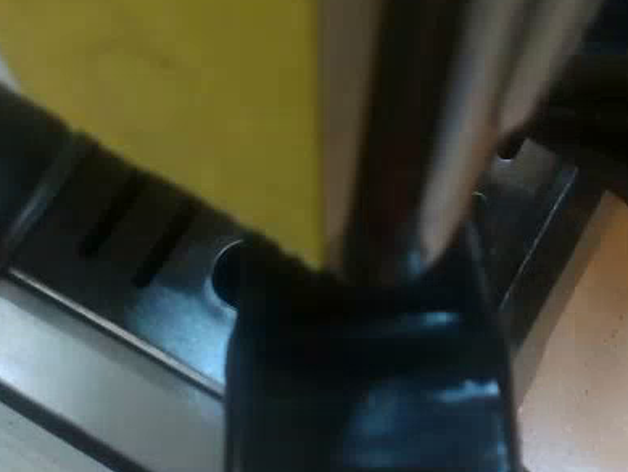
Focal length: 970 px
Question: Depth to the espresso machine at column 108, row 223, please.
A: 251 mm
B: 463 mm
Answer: A

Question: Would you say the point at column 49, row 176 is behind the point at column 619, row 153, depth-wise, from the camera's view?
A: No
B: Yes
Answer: B

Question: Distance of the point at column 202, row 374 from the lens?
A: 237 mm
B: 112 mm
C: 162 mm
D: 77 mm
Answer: A

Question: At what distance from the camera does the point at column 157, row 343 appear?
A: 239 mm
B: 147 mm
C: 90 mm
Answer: A

